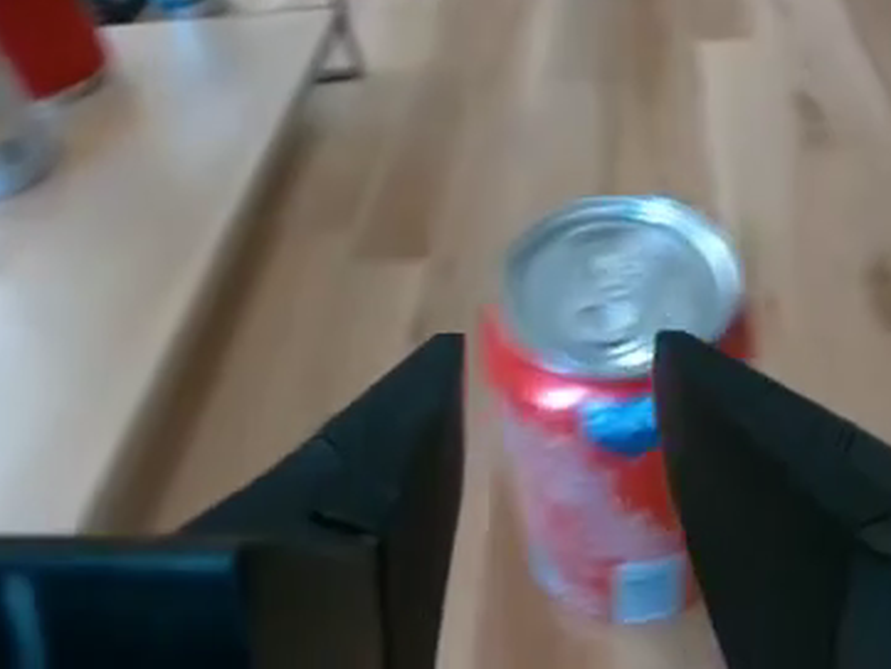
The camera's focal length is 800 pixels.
In its own frame, the gripper should go toward the can seen at (x=610, y=408) by 1.4 centimetres to the right and 3.5 centimetres down.
